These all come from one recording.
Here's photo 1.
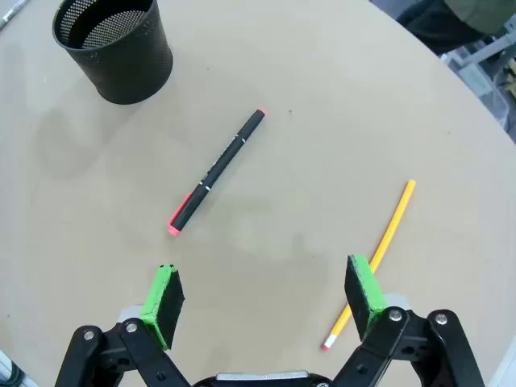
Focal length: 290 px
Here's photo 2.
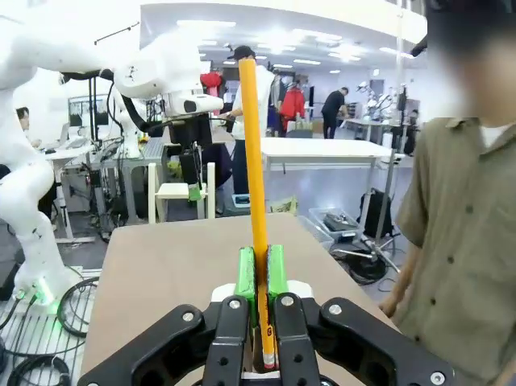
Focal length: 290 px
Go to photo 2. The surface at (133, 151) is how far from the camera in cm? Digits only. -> 221.1
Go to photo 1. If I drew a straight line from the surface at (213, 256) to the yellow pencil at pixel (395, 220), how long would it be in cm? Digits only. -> 17.2
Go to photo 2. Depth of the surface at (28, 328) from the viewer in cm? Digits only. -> 55.5
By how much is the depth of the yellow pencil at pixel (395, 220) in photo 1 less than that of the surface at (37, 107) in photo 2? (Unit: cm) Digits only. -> 254.1
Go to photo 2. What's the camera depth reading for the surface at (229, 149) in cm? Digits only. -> 335.7
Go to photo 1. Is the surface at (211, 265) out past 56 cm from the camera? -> no
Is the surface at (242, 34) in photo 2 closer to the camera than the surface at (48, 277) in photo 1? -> no
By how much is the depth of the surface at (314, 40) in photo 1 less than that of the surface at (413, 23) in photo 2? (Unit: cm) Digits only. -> 356.0
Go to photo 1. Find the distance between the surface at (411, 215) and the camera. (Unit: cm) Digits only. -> 26.9
